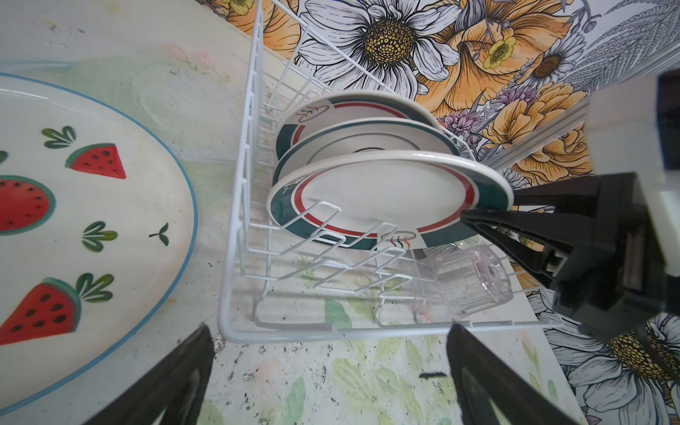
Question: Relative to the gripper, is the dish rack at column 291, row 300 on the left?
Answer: Yep

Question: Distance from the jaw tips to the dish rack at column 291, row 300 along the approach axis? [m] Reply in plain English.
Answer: The along-axis distance from the fingertips to the dish rack at column 291, row 300 works out to 0.114 m.

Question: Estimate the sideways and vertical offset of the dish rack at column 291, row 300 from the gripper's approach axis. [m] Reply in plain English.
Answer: The alignment correction needed for the dish rack at column 291, row 300 in the gripper's own frame is 0.038 m to the left and 0.100 m down.

